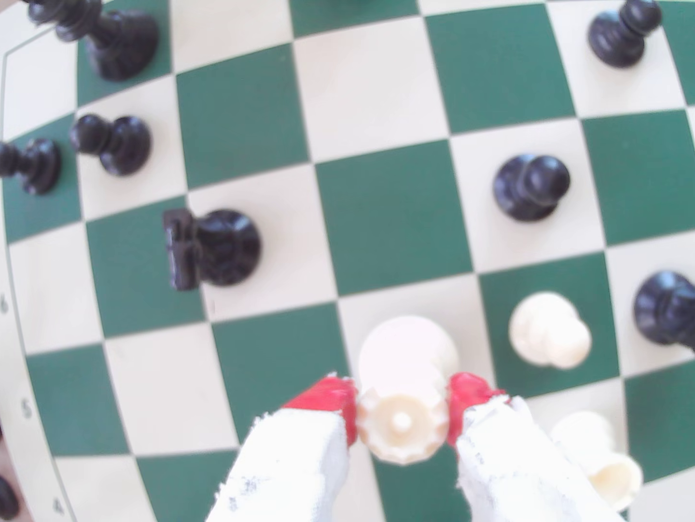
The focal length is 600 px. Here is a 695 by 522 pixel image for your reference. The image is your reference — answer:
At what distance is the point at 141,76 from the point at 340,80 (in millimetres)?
62

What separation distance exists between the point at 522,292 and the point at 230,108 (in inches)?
3.75

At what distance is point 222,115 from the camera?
16.1 cm

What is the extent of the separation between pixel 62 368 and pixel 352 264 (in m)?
0.100

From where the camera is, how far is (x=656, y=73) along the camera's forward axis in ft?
0.487

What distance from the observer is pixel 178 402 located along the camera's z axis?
16.4 centimetres

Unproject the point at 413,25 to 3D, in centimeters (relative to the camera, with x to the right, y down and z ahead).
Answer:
(1.8, -6.6, 15.6)

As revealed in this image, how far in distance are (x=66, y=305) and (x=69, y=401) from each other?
0.031 meters

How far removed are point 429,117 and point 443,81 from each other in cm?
1.1

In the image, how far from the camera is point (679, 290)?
0.133m

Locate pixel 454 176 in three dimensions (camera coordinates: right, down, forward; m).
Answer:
(0.028, -0.022, 0.155)

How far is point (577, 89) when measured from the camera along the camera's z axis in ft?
0.496

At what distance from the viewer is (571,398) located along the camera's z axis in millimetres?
152

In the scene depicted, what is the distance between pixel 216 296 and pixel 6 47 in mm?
132

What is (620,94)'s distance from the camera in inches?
5.90

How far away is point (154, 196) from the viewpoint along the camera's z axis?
6.44 inches

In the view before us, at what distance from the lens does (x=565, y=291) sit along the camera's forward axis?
0.152m

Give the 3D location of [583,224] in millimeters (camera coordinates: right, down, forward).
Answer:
(64, -10, 152)
